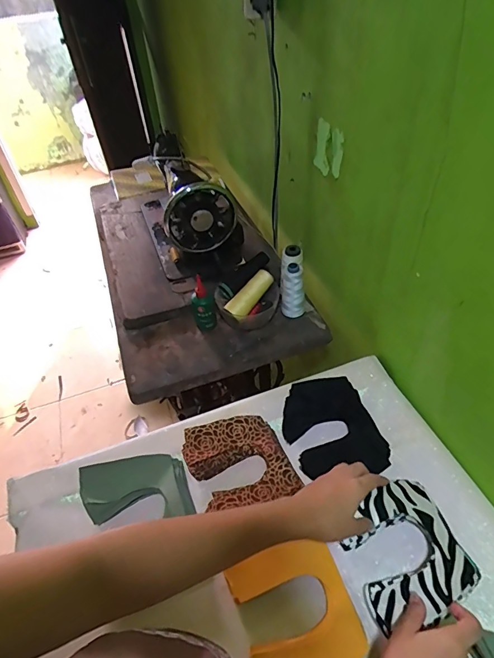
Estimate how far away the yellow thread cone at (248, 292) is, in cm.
77.7
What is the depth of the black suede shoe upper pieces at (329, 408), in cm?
61.3
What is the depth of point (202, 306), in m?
0.760
